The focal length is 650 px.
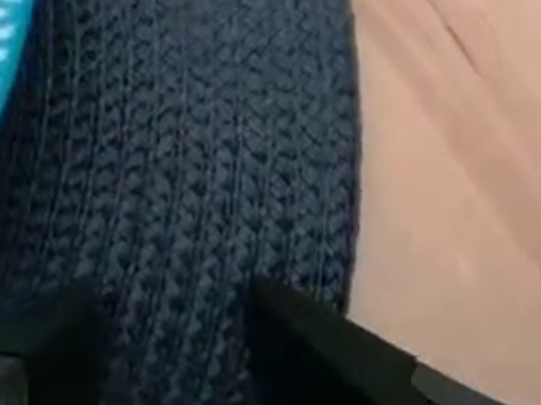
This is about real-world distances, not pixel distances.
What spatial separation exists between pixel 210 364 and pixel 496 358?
0.046m

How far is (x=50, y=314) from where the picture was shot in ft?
0.276

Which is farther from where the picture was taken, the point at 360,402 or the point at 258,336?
the point at 258,336

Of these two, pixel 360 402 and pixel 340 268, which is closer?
pixel 360 402

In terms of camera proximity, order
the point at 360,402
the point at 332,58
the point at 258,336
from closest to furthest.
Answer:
the point at 360,402 → the point at 258,336 → the point at 332,58

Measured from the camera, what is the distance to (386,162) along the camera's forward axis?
119 millimetres

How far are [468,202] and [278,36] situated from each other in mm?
43

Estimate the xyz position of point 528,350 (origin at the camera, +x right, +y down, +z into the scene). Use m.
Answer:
(0.040, 0.024, 0.117)

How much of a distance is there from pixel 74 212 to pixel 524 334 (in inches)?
3.00

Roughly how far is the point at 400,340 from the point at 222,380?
0.030m

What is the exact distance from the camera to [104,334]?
10.2cm

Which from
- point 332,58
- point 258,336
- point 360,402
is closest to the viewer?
point 360,402

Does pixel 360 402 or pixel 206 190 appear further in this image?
pixel 206 190

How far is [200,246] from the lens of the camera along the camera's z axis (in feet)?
0.355

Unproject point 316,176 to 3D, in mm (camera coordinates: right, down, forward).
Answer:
(7, -4, 116)

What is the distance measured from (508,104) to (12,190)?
88mm

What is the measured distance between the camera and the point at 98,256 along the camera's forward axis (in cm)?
10.4

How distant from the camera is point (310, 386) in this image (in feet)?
0.272

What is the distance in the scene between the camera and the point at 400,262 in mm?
116

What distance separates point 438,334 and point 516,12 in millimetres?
60

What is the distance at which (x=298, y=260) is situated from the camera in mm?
112

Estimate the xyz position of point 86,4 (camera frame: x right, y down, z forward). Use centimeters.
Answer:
(-3.3, -3.6, 11.3)

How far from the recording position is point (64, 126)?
108 millimetres
